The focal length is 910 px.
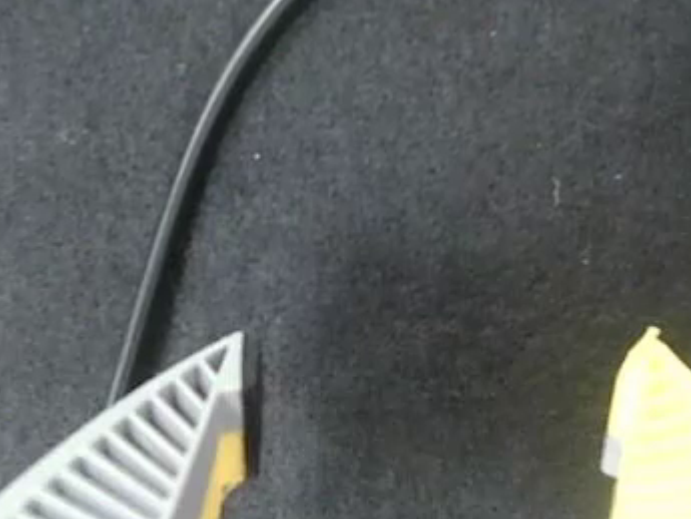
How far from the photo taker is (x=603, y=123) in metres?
0.14

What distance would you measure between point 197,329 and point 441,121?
0.05 m

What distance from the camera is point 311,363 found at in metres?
0.15

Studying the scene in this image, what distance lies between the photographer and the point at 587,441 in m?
0.14

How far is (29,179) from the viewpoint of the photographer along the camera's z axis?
14.7 centimetres

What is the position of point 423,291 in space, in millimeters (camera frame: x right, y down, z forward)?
(12, 5, 144)

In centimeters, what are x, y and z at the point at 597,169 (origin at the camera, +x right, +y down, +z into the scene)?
(3.8, -1.4, 14.1)

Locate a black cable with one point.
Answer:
(199, 141)

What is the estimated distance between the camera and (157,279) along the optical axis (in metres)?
0.15

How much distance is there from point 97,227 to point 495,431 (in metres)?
0.07

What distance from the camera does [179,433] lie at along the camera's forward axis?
106 mm

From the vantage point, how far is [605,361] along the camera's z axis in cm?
14.3

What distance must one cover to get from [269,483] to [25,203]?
0.06 meters

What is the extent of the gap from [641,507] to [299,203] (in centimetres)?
7.0

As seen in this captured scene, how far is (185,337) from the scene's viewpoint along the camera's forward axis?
147mm
